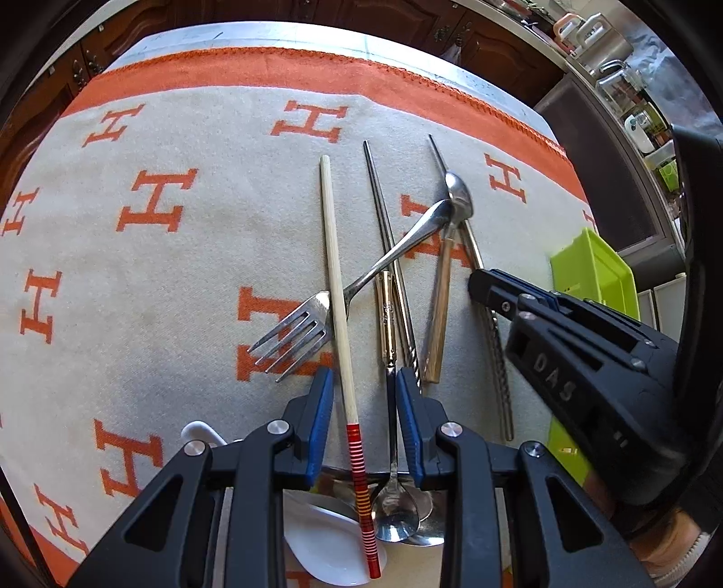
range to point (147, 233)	11.4 cm
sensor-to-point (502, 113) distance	24.8 cm
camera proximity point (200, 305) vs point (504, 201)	point (200, 305)
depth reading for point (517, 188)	20.6 cm
